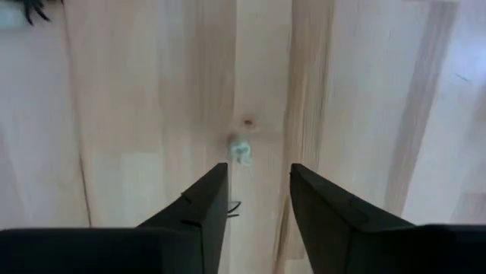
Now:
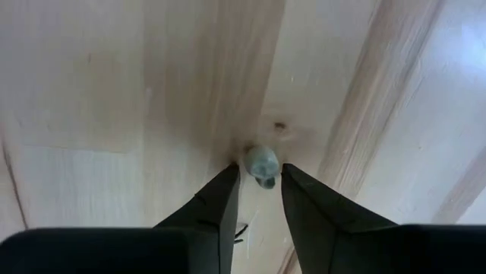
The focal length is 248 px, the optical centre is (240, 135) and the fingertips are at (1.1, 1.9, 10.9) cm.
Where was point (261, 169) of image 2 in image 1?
[238, 150]
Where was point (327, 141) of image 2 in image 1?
[283, 130]
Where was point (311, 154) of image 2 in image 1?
[274, 140]
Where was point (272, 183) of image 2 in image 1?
[250, 163]
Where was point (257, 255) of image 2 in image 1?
[253, 228]
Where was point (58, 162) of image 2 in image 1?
[111, 164]
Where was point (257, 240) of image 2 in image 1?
[251, 215]
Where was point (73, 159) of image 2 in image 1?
[120, 160]
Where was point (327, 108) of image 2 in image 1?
[277, 108]
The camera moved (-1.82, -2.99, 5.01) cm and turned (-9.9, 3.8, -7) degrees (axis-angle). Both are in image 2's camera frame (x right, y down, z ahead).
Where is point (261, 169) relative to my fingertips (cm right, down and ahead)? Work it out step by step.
In image 1: (238, 150)
Lens distortion: small
Corrected for the turn = (238, 150) rotated by (9.9, -3.8, 7) degrees = (222, 106)
Shift in y = 106 - 169 = -63 px
Pixels from centre = 106 - 135 = -29 px
Depth = (focal length * move down - pixels from centre * move ahead) / shift = (248 * (-2.99) - (-29) * 5.01) / (-63) = (-741.52 - (-145.29)) / (-63) = -596.23 / (-63) = 9.5 cm
Right of the camera = (x - centre x) * depth / focal length = (261 - 240) * 9.5 / 248 = 0.8 cm
Down from the camera = (y - centre y) * depth / focal length = (169 - 135) * 9.5 / 248 = 1.3 cm
From the fingertips = (right, down, depth) - fingertips = (0.8, 1.3, 9.5) - (1.1, 1.9, 10.9) = (-0.3, -0.6, -1.4) cm
Between the fingers? maybe
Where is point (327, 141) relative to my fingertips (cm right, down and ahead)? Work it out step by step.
In image 1: (283, 130)
Lens distortion: small
Corrected for the turn = (283, 130) rotated by (9.9, -3.8, 7) degrees = (270, 91)
Shift in x = 270 - 327 = -57 px
Pixels from centre = 270 - 240 = 30 px
Depth = (focal length * move right - pixels from centre * move ahead) / shift = (248 * (-1.82) - 30 * 5.01) / (-57) = (-451.36 - 150.3) / (-57) = -601.66 / (-57) = 10.6 cm
Right of the camera = (x - centre x) * depth / focal length = (327 - 240) * 10.6 / 248 = 3.7 cm
Down from the camera = (y - centre y) * depth / focal length = (141 - 135) * 10.6 / 248 = 0.3 cm
From the fingertips = (right, down, depth) - fingertips = (3.7, 0.3, 10.6) - (1.1, 1.9, 10.9) = (2.6, -1.6, -0.3) cm
Between the fingers? maybe
